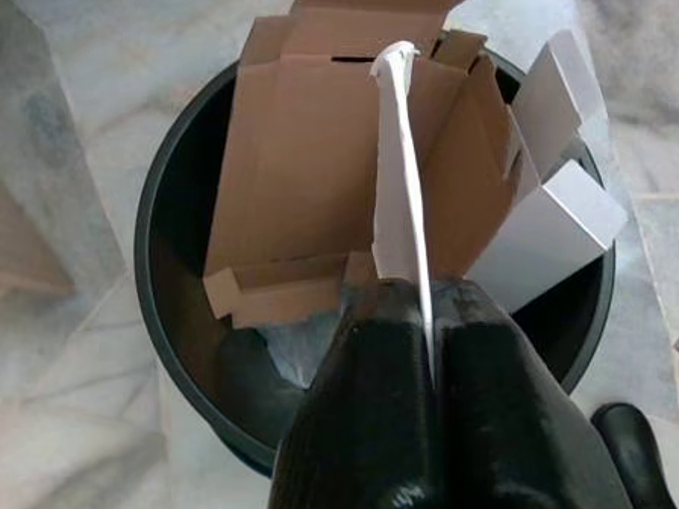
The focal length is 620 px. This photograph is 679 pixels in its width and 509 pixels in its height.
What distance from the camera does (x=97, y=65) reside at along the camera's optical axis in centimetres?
69.9

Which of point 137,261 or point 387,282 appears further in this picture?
point 137,261

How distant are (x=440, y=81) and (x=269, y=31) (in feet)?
0.399

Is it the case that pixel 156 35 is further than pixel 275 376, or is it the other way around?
pixel 156 35

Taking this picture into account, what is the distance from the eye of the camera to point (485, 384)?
6.3cm

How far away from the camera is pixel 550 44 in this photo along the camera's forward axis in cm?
32.9

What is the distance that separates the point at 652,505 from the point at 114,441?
21.21 inches

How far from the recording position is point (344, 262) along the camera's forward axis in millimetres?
528

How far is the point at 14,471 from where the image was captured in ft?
2.055

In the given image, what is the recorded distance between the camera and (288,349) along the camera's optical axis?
583mm

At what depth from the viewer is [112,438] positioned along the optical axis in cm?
63.0

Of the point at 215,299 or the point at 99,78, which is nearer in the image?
the point at 215,299

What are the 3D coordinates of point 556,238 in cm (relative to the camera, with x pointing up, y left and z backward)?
(1.0, -13.3, -36.7)

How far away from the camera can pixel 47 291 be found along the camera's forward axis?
2.006ft

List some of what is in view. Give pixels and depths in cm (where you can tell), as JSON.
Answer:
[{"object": "white carton", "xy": [547, 214], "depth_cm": 35.9}, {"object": "thin white sheet", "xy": [402, 181]}]

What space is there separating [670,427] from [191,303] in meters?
0.519

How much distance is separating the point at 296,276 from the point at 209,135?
155mm

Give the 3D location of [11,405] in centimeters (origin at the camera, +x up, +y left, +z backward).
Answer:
(-15.3, 33.3, -63.7)
